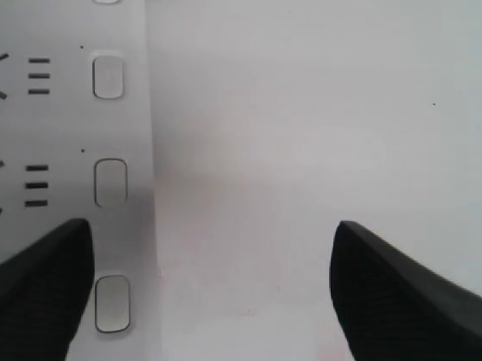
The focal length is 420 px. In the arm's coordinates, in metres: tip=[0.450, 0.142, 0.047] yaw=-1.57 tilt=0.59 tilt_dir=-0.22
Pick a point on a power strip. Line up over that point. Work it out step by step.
Power strip: at (49, 143)
Where the gripper would land: (186, 264)
Offset right in the picture ~ -0.055 m
Offset up in the picture ~ 0.043 m
Picture right, in the arm's axes = (cos(yaw), sin(yaw)) = (cos(-1.57), sin(-1.57)) = (0.001, -1.000)
Picture up, in the arm's axes = (-sin(yaw), cos(yaw)) = (1.000, 0.001)
Move = offset right * picture right + offset up * picture up = -0.055 * (0.001, -1.000) + 0.043 * (1.000, 0.001) = (0.043, 0.055) m
Target = tip + move = (0.450, 0.142) + (0.043, 0.055) = (0.493, 0.197) m
Distance to move = sqrt(0.043**2 + 0.055**2) = 0.070 m
Lined up before the move (within 0.02 m)? 0.070 >= 0.02, so no
